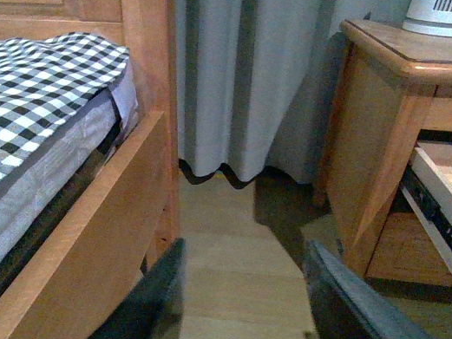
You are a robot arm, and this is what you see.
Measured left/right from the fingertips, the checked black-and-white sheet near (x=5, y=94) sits 18 centimeters left.
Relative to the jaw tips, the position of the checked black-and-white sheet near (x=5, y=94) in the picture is higher.
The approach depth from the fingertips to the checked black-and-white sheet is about 21 centimeters.
